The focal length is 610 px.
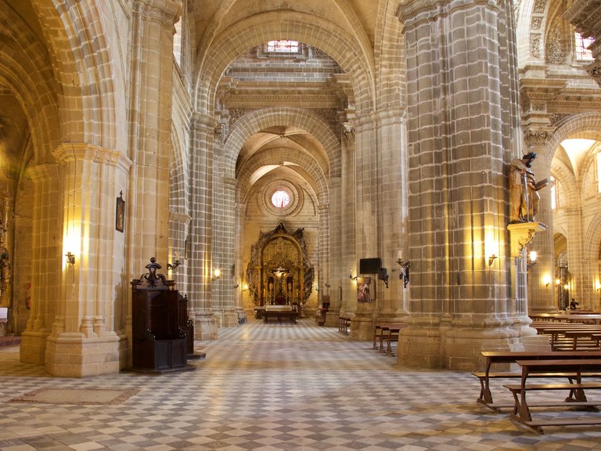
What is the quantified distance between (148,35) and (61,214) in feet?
15.4

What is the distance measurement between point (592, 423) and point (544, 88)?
2185 centimetres

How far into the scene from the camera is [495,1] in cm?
1280

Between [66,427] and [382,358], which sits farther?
[382,358]

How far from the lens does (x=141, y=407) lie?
824 cm

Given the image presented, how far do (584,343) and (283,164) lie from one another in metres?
32.6

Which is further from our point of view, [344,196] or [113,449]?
[344,196]

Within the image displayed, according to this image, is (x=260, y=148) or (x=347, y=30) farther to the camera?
(x=260, y=148)

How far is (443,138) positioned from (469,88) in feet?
3.65

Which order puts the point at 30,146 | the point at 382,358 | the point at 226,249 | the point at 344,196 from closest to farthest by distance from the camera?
the point at 382,358
the point at 30,146
the point at 344,196
the point at 226,249

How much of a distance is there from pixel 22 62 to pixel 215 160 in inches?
649

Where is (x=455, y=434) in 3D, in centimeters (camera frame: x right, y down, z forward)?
(167, 226, 661)

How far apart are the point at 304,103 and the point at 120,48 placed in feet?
62.3

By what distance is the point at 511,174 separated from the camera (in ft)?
40.5

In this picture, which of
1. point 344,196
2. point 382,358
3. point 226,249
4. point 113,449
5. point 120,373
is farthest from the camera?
point 226,249

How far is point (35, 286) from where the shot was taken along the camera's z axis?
13537 mm

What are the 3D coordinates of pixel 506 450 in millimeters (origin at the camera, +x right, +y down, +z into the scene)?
(1998, 2183, 5944)

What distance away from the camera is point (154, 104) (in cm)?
1357

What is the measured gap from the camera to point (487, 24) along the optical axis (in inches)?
500

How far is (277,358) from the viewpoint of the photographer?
14896 mm

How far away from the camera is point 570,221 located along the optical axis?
127 feet

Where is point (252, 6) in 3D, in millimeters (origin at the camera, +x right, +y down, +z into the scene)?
(-1818, -8239, 22818)

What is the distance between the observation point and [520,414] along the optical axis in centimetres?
716
